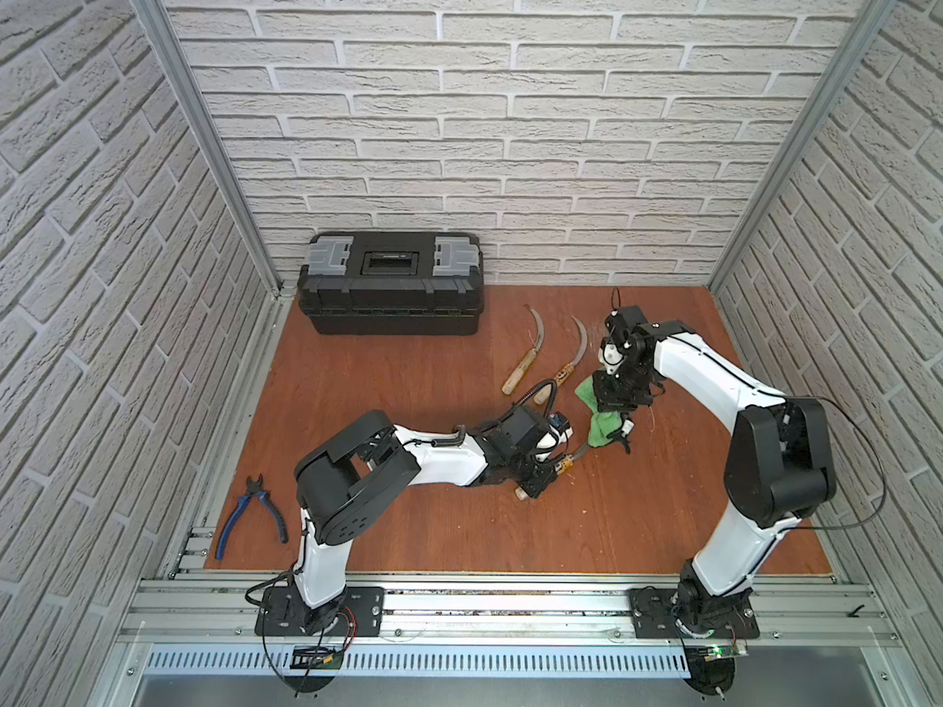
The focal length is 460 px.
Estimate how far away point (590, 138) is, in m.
0.963
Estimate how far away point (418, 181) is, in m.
1.035
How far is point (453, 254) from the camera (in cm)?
105.4
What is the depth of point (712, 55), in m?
0.834
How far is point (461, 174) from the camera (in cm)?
102.6
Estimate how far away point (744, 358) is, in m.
1.144
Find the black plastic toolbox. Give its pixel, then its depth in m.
(350, 283), 0.997 m
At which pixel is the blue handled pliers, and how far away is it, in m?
(252, 490), 0.872 m
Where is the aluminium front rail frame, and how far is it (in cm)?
(446, 641), 74.1 cm
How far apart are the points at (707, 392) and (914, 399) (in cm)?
39.9
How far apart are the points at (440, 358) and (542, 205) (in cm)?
43.8
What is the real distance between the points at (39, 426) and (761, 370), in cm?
131.5
